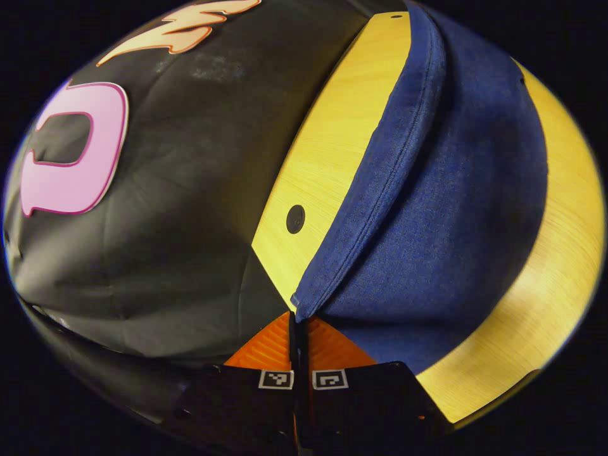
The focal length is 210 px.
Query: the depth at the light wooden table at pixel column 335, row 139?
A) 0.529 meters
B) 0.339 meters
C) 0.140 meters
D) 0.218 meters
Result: B
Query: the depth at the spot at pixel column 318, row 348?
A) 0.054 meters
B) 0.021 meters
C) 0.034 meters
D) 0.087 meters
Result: D
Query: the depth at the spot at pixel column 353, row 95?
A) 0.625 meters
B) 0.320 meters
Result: B
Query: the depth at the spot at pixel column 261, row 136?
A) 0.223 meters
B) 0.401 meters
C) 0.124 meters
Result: B
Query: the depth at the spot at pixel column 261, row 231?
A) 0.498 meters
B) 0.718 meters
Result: A
